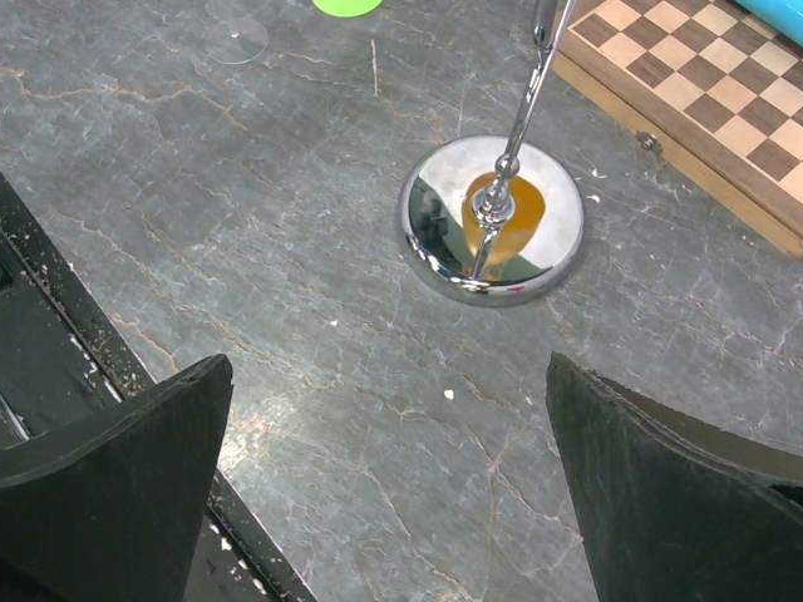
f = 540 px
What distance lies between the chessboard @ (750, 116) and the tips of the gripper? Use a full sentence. The distance from the fingertips to the chessboard is 44.5 cm.
